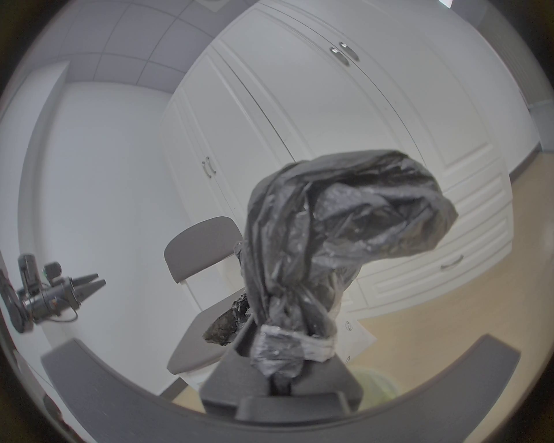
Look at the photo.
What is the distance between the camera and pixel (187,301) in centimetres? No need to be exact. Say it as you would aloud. Eighty-seven centimetres.
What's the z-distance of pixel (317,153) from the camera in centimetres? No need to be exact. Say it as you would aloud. Fifty centimetres.
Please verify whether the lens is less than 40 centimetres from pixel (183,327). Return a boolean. False
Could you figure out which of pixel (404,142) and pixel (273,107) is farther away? Pixel (273,107).
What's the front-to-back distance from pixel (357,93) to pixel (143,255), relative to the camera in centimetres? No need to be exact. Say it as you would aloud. Forty-one centimetres.
